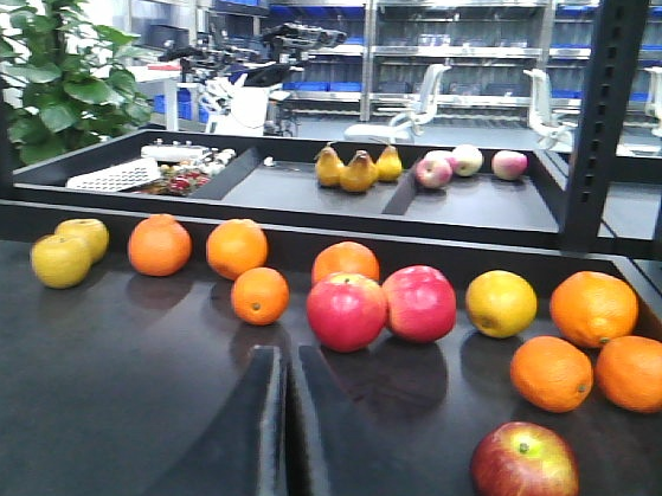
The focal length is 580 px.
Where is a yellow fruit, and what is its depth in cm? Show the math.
Location: (500, 300)
Edge pixels: (476, 327), (524, 279)
Size in the image = √((524 - 476)² + (327 - 279)²) = 68 px
Actual size ≈ 8.2 cm
Depth = focal length × actual size / size in the image = 580 × 8.2 / 68 = 69.9 cm
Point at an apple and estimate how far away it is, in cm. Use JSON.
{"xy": [524, 465], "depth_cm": 41.6}
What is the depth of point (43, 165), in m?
1.348
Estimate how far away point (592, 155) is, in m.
0.809
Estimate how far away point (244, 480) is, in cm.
7.1
